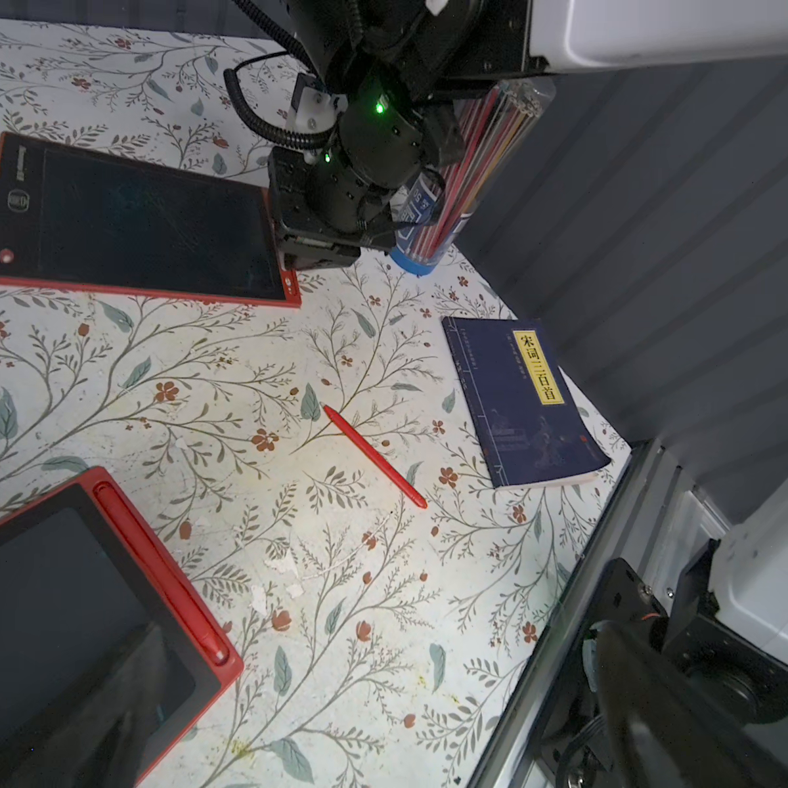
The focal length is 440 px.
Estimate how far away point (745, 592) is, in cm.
23.6
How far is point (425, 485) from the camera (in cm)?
37.5
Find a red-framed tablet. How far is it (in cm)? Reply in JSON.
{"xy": [102, 222], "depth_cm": 35.1}
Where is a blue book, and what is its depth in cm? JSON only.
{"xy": [540, 450], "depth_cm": 43.6}
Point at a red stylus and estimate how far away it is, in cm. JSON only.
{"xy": [343, 425], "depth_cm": 36.4}
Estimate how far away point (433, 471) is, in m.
0.39
